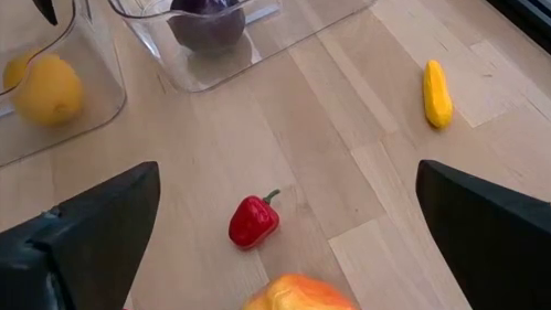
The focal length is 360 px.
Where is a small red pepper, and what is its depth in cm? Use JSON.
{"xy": [254, 221], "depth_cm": 24.3}
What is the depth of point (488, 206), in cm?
7.8
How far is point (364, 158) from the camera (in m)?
0.281
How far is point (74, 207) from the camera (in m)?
0.074
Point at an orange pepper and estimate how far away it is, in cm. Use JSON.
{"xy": [299, 297], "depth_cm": 18.3}
